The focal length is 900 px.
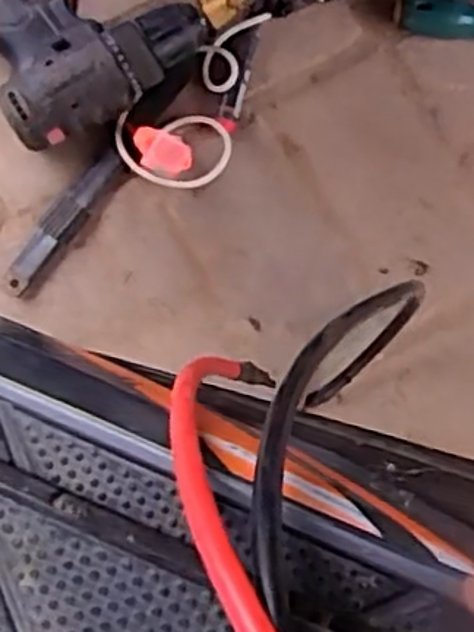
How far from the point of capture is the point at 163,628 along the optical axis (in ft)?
0.815

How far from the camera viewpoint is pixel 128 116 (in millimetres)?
653

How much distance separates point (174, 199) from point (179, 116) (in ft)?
0.201

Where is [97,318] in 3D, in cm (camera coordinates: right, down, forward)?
(-9.8, 0.1, 64.9)

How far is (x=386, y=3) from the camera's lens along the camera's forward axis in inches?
25.38

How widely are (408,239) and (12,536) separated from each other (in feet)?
1.444

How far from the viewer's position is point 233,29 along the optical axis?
0.654 metres

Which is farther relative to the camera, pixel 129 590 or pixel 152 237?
pixel 152 237

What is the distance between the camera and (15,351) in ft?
1.065

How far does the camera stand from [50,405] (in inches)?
11.83

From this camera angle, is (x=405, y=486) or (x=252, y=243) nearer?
(x=405, y=486)

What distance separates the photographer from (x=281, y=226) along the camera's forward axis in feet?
2.128

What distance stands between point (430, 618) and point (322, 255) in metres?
0.404

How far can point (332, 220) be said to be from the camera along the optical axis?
0.645 meters

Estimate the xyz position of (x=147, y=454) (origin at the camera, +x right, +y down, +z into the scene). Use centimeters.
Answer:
(-2.8, 4.3, 28.9)

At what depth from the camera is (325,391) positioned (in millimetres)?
628

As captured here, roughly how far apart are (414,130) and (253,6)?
0.148 meters

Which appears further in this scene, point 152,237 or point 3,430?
point 152,237

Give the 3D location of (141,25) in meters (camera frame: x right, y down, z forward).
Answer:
(-0.066, -0.201, 0.625)

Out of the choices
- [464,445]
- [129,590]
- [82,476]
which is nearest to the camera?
[129,590]

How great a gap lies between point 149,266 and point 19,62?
16.7 centimetres

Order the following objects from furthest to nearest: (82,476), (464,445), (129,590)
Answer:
(464,445)
(82,476)
(129,590)

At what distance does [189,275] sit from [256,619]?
1.439 ft
